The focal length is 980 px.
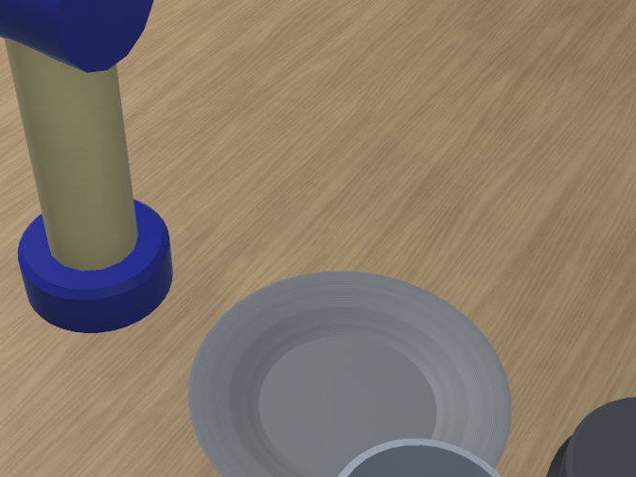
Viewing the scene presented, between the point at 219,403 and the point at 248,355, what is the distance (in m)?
0.037

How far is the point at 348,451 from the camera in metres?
0.484

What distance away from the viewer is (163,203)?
0.615 metres

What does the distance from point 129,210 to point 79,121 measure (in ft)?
0.243

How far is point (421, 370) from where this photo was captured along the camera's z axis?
0.522 meters

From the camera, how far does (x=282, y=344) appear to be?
20.82 inches

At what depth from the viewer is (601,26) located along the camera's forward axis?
2.564 feet

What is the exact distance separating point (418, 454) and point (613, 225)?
29.0cm

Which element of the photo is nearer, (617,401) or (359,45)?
(617,401)

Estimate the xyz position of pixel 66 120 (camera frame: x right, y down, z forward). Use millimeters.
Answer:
(-117, -55, 453)

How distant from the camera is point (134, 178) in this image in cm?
63.1

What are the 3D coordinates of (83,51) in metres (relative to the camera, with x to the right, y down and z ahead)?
(-0.100, -0.080, 0.414)

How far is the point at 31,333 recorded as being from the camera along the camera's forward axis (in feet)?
1.756

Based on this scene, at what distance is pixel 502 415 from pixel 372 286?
105 millimetres

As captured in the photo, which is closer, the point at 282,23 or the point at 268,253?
the point at 268,253

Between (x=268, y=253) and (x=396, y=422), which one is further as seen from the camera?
(x=268, y=253)

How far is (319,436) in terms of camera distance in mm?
490

